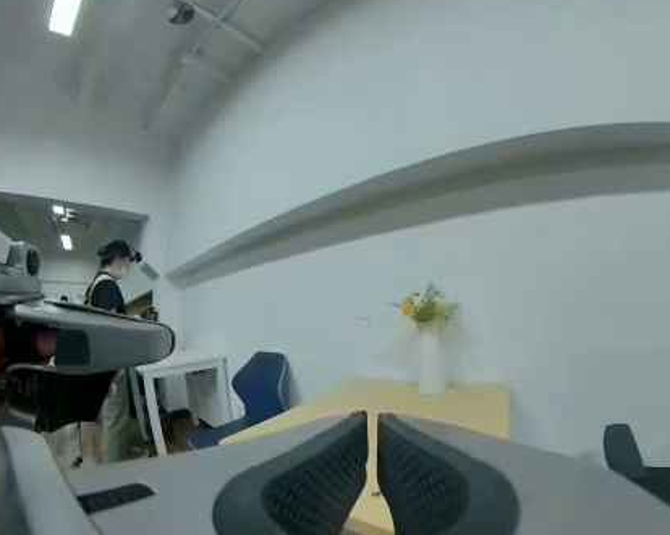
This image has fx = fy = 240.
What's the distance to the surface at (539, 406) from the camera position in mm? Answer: 578 mm.
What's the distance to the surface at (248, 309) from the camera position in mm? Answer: 1668 mm.
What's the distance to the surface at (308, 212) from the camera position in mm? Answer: 1251 mm.
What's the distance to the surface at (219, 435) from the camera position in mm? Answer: 1180 mm.
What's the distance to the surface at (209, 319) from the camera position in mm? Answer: 2063 mm.
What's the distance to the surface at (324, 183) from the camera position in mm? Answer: 1081 mm.
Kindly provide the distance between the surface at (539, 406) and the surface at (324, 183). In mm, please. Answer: 1234 mm.
